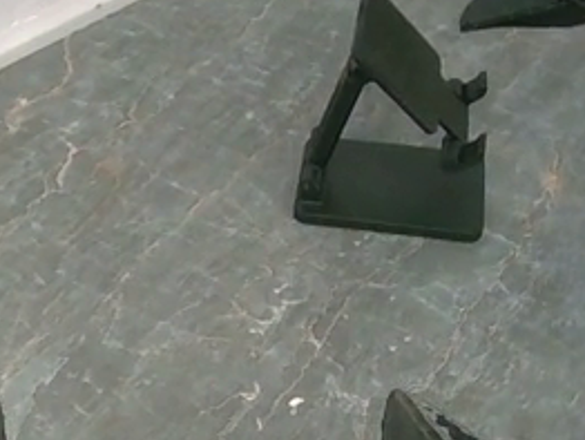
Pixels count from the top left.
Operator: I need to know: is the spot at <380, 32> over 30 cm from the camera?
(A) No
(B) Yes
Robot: B
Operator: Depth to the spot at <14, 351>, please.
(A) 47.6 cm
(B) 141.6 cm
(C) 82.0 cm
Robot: A
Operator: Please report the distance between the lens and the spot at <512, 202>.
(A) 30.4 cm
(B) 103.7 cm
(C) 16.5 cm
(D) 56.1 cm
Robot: D
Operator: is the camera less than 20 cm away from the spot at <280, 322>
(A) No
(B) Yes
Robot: A
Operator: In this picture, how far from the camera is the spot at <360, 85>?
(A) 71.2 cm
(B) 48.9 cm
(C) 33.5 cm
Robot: B
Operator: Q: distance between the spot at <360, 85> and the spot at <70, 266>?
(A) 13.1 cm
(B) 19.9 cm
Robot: B
